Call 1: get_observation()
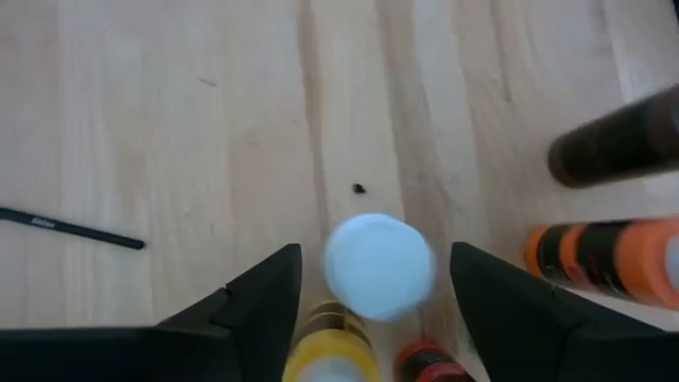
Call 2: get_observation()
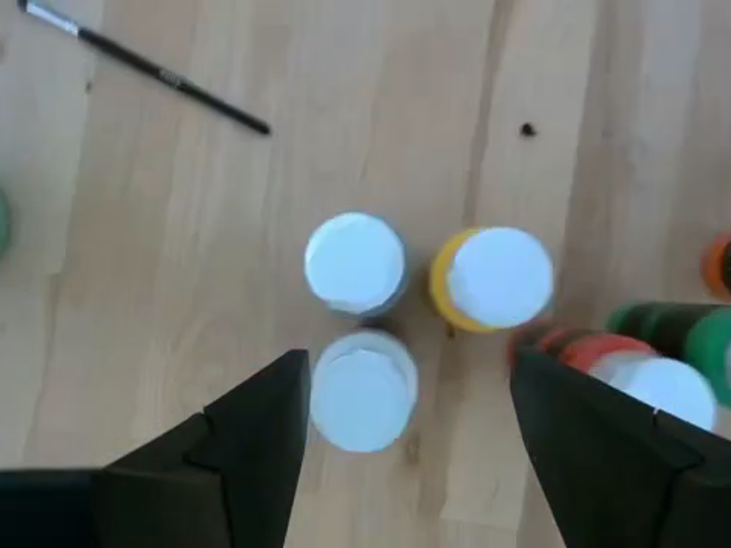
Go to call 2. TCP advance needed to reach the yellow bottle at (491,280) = 0.025 m
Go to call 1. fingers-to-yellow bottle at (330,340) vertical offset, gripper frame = Down: 0.028 m
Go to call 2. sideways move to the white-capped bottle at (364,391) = Left: 0.009 m
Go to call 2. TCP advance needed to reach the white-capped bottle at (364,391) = 0.015 m
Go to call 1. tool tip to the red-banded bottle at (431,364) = 0.078 m
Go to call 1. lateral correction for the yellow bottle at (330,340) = Left
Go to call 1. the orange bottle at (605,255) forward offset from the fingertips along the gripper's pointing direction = 0.019 m
